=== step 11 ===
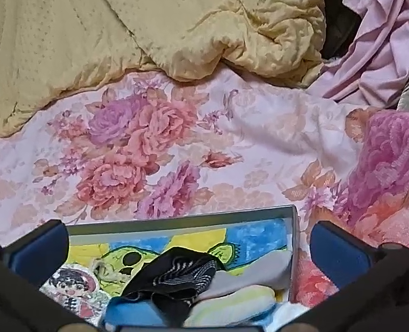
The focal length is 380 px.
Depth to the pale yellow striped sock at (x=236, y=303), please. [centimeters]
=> approx. 22.6 cm
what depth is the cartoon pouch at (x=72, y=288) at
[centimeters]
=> approx. 28.8 cm
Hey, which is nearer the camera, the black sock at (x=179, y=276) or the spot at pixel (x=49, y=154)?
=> the black sock at (x=179, y=276)
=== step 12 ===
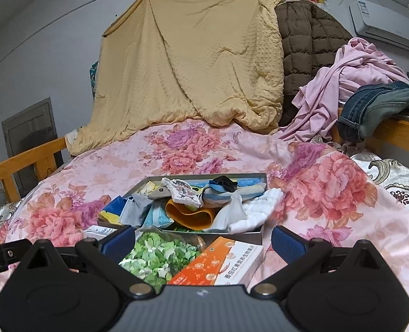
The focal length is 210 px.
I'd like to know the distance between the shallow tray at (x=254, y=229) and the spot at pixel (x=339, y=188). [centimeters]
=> approx. 17.2 cm
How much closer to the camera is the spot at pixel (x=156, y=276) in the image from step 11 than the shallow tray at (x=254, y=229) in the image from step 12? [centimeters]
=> 5.4 cm
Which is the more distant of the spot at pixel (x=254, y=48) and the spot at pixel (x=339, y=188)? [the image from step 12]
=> the spot at pixel (x=254, y=48)
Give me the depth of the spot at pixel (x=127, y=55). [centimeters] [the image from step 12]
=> approx. 121.1 cm
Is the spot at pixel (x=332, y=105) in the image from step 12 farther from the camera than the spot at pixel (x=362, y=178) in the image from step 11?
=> yes
